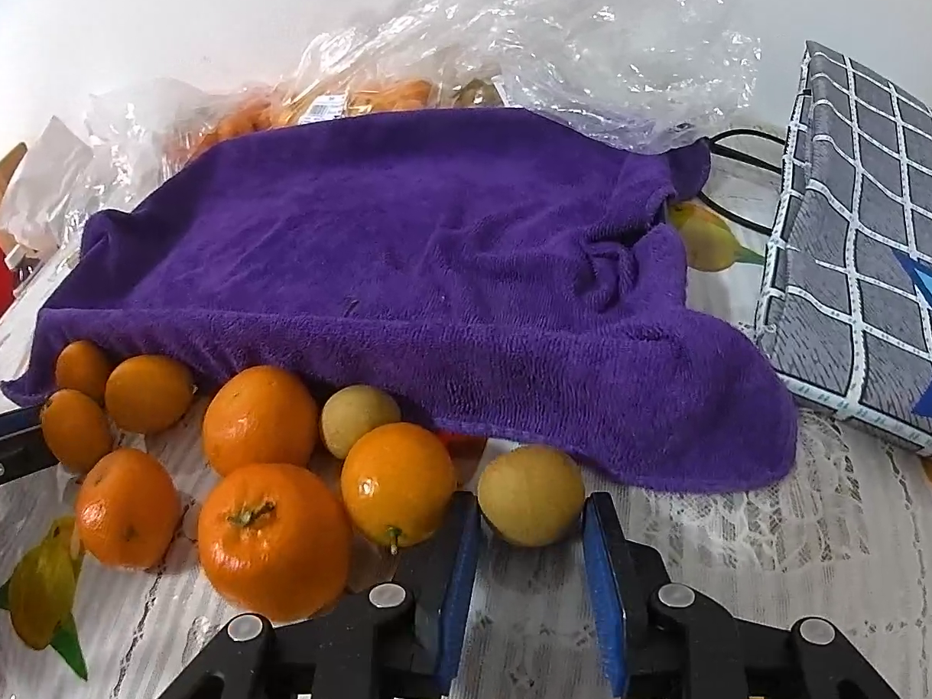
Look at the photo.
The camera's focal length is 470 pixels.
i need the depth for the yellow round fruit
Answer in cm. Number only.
10.8
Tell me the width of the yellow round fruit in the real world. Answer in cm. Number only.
2.6
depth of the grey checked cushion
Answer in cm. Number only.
17.1
